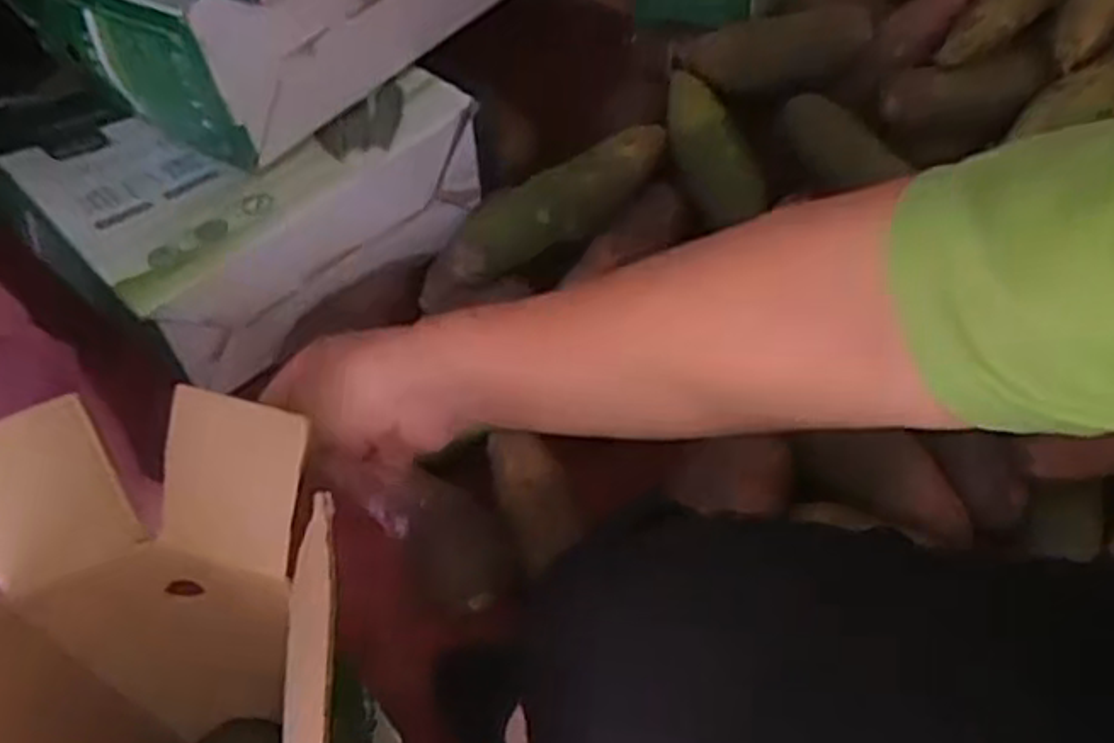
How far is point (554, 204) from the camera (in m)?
0.82
